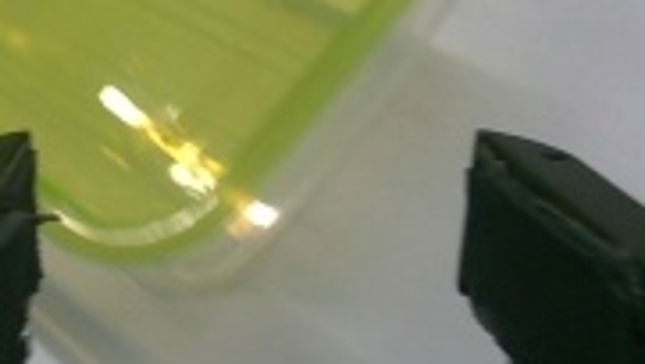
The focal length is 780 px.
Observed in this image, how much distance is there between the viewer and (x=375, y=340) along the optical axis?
0.541 feet

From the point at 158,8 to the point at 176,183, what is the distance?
5.9cm

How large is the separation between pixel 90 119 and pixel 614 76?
12.9 centimetres

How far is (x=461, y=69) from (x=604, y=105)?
0.032 m

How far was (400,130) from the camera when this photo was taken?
0.189 m

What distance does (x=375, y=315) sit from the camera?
6.61 inches

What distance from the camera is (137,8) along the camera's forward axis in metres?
0.219

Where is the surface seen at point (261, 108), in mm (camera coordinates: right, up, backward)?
(-16, 19, -197)

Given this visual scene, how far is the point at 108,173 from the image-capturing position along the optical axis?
0.193 metres

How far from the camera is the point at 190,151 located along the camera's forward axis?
0.193 metres

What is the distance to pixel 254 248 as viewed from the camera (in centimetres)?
17.9

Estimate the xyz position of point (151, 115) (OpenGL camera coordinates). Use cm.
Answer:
(-4.6, 1.7, -20.1)

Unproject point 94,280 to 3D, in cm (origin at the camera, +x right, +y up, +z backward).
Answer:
(-5.5, -2.4, -18.1)

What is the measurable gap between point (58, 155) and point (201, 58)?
0.046 metres

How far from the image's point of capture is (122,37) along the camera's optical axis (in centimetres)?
21.5

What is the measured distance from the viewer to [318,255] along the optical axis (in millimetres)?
176

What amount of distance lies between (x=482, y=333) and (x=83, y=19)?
140 mm
